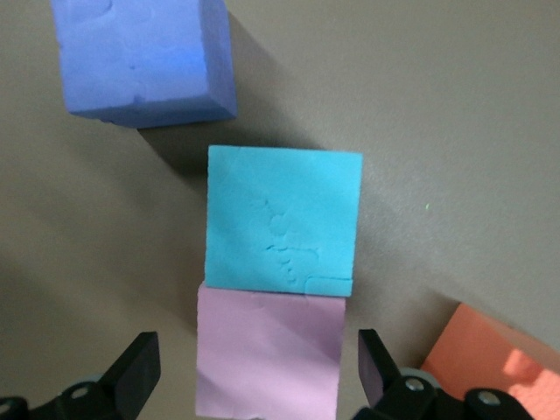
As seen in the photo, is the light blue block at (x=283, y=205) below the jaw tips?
No.
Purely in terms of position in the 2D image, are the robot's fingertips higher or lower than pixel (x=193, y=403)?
Higher.
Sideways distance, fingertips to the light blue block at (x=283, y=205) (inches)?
0.4 in to the right.
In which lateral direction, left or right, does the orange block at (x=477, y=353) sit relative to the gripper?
Right.
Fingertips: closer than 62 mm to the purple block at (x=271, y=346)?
Yes.
